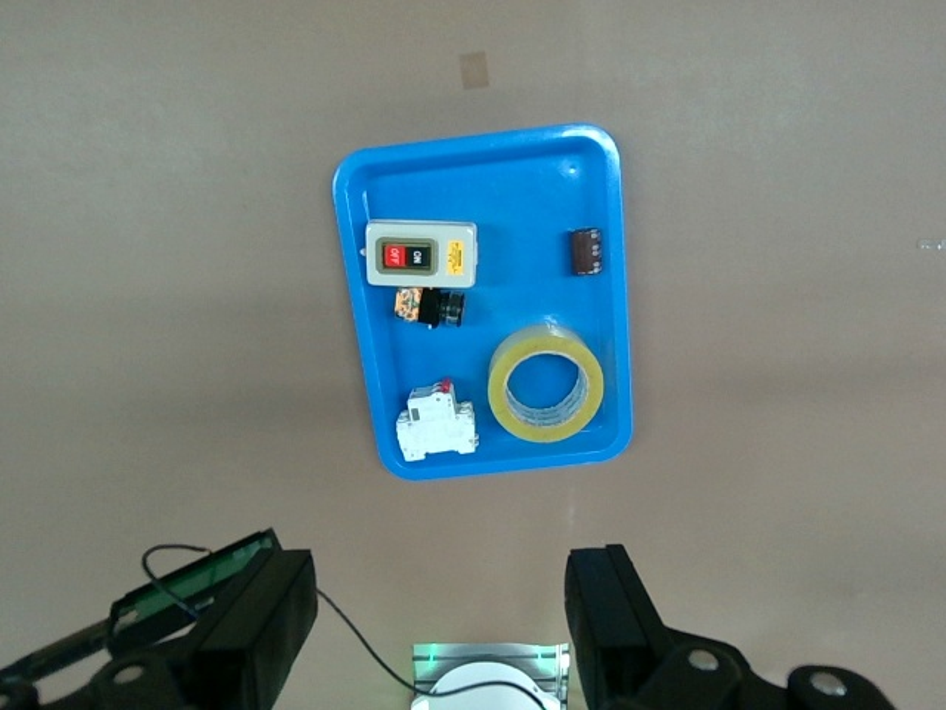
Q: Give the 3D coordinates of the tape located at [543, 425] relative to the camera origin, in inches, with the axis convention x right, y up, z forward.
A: (2.6, -2.5, 22.7)
